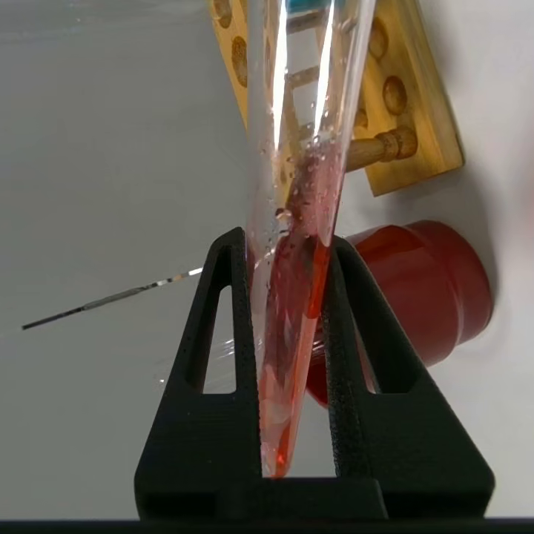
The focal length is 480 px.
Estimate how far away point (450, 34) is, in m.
0.212
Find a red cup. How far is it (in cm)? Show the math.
Location: (423, 262)
Edge pixels: (399, 226), (468, 340)
Apparent span = √((468 - 399)² + (340 - 226)²) = 133 px
True span ≈ 6.6 cm
Distance from the camera = focal length · true span / apparent span = 480 · 6.6 / 133 = 23.8 cm
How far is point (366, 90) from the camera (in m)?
0.255
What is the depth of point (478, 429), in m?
0.282
